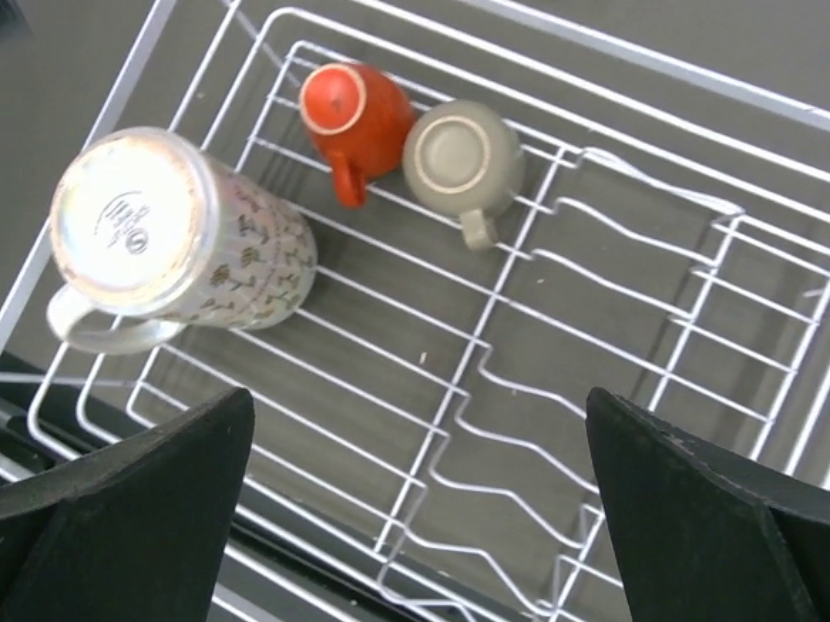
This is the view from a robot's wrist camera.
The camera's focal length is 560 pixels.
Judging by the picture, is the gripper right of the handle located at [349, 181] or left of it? right
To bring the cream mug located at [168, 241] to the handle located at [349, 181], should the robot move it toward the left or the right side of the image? right
